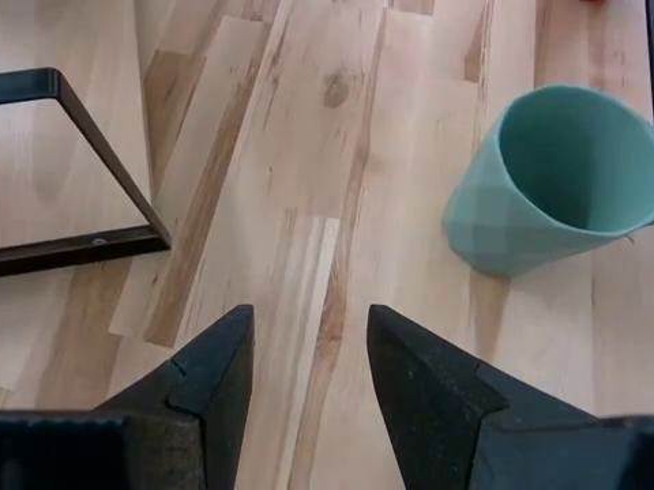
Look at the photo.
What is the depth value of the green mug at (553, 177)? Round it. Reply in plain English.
The green mug at (553, 177) appears at a camera distance of 28 centimeters.
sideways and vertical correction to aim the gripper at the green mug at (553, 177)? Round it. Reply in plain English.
Aiming the tool tip at the green mug at (553, 177) without moving forward requires 17 centimeters to the right and 0 centimeters up.
